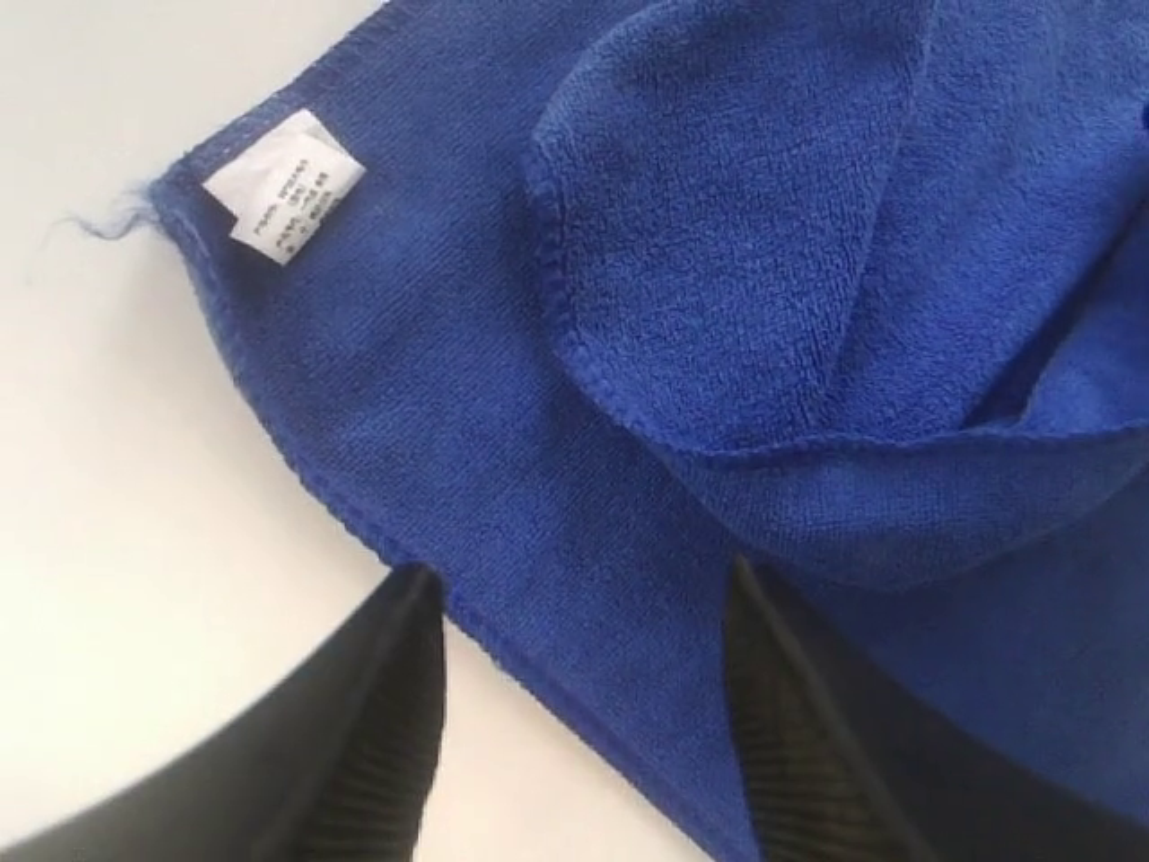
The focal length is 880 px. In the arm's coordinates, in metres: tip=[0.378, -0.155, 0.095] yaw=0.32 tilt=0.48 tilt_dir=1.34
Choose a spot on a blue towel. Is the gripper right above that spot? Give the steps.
Blue towel: at (799, 297)
Going straight down, the gripper lands at: (496, 558)
Offset right in the image ≈ 0.066 m
Offset up in the image ≈ 0.056 m
Image right, in the arm's axes = (cos(yaw), sin(yaw)) = (cos(0.32), sin(0.32)) = (0.949, 0.315)
Image up, in the arm's axes = (-sin(yaw), cos(yaw)) = (-0.315, 0.949)
Move = offset right × image right + offset up × image up = 0.066 × (0.949, 0.315) + 0.056 × (-0.315, 0.949) = (0.045, 0.074) m
Target = tip + move = (0.378, -0.155) + (0.045, 0.074) = (0.423, -0.081) m
Distance to move = √(0.045² + 0.074²) = 0.087 m
Lined up (within 0.02 m)? 0.087 ≥ 0.02, so no
